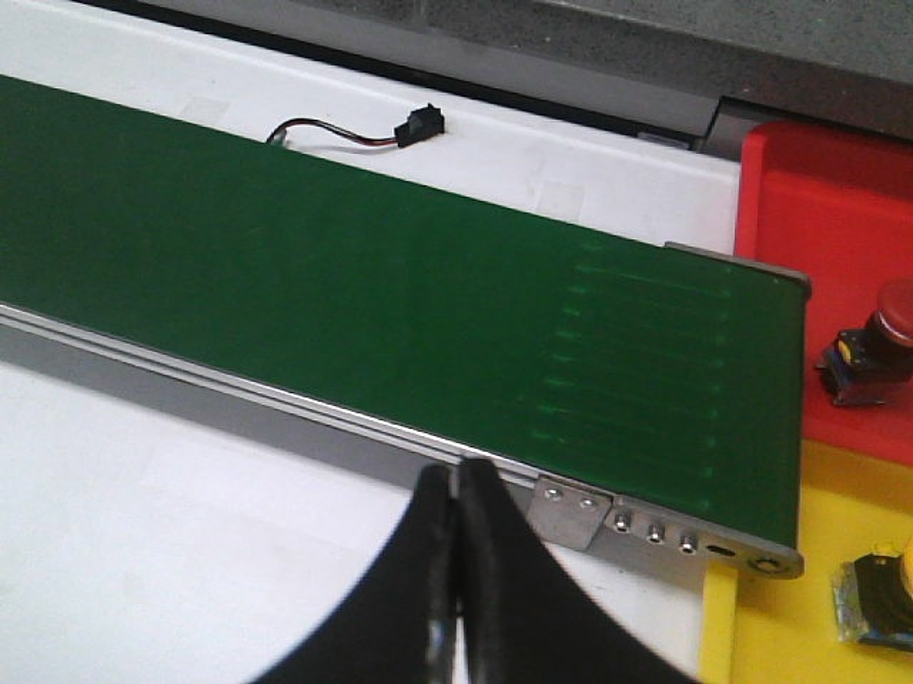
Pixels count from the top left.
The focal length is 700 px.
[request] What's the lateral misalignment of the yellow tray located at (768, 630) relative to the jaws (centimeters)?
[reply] 14.6 centimeters right.
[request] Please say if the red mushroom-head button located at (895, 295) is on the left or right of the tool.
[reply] Right.
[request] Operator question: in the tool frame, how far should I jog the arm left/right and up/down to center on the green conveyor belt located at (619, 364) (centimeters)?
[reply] 7.7 centimeters right, 6.5 centimeters down.
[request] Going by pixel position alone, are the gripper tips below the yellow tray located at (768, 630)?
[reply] No.
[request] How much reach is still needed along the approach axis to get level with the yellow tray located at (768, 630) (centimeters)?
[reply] Approx. 16.8 centimeters.
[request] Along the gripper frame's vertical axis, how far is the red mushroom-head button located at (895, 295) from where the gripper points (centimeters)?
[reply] 4.0 centimeters down.
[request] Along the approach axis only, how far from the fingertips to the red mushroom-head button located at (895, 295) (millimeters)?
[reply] Approx. 243 millimeters.
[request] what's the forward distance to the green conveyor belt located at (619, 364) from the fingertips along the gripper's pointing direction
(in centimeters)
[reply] Approx. 21.4 centimeters.
